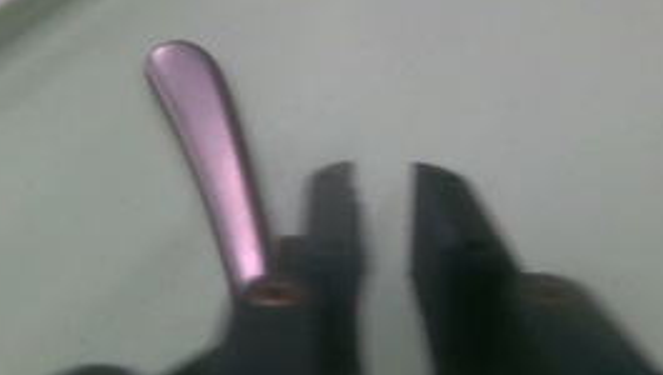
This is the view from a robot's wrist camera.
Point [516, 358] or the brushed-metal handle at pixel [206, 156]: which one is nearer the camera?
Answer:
Point [516, 358], by the look of it.
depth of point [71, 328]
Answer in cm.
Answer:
The depth is 12.2 cm.
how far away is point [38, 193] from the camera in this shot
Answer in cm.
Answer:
Depth: 13.2 cm.
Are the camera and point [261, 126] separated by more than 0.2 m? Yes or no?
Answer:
no
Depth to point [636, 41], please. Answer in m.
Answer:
Looks like 0.169 m.
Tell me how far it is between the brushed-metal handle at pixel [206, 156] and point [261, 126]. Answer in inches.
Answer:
Just about 0.7 in.
